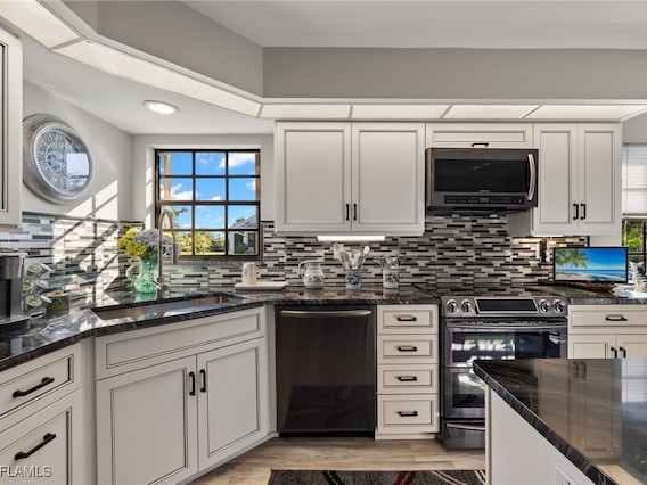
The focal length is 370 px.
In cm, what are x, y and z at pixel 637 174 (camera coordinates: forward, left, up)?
(291, -253, 55)

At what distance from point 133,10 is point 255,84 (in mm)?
716

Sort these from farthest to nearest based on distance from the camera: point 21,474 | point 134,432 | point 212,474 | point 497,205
point 497,205 > point 212,474 > point 134,432 > point 21,474

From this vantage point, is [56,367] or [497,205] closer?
[56,367]

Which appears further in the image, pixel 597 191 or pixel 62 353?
pixel 597 191

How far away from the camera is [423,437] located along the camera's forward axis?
92.8 inches

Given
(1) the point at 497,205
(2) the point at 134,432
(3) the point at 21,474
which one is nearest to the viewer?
(3) the point at 21,474

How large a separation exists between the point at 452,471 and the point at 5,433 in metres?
2.03

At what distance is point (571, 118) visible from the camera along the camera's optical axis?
2.57 m

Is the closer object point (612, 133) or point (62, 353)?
point (62, 353)

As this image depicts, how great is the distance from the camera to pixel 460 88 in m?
2.32

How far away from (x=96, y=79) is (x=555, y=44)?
273 centimetres

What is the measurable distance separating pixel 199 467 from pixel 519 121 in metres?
2.96

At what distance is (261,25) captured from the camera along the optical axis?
210cm

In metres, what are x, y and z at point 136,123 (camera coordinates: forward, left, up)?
(2.83, 1.39, 0.89)

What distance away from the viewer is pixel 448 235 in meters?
2.98

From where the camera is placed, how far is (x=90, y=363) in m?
1.58

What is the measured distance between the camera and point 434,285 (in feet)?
9.66

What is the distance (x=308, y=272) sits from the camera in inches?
107

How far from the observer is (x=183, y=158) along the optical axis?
3.21 meters

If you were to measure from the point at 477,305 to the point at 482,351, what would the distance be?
0.28m

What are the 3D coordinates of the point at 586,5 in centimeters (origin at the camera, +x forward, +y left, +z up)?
(190, -137, 124)

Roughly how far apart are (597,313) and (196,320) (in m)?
2.42
